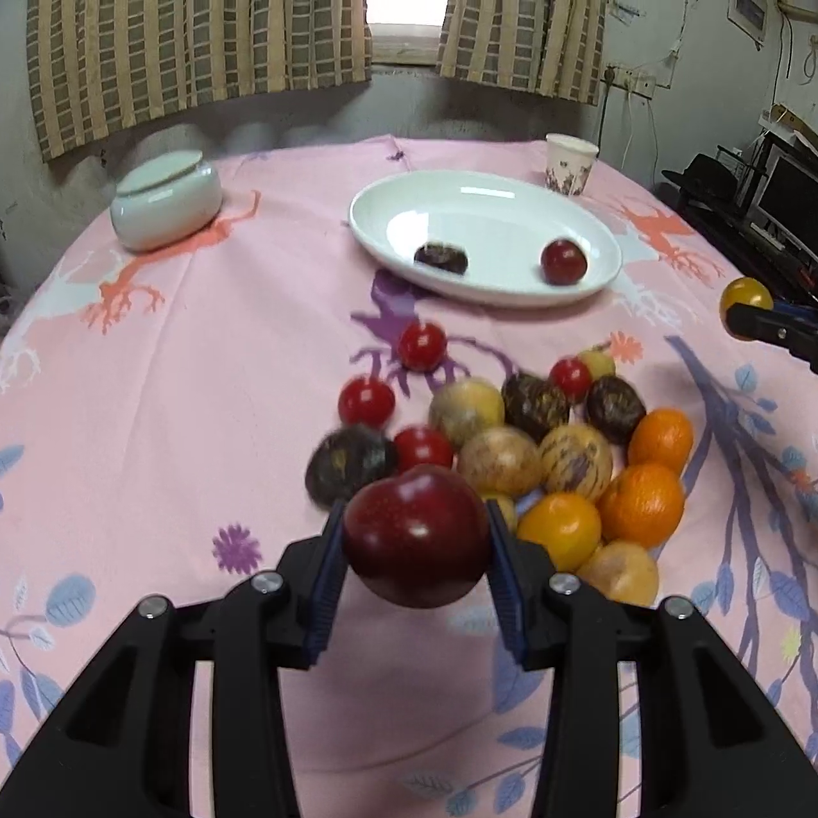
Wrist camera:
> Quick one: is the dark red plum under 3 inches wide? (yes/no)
Yes.
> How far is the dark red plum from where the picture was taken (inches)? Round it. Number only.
4
